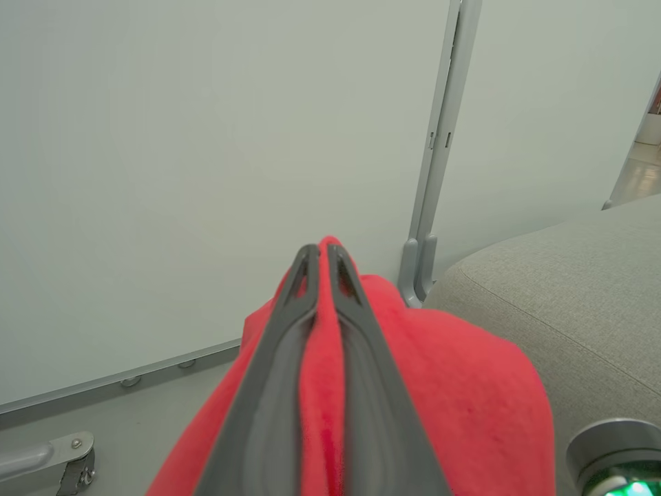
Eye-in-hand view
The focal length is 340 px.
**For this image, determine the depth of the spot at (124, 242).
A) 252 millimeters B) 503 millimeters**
B

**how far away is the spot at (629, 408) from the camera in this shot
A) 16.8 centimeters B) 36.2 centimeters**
B

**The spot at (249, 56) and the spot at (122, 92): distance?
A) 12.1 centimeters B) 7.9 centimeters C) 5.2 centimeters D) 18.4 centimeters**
D

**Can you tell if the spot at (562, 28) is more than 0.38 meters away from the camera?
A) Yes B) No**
A

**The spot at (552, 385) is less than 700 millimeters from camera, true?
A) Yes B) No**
A

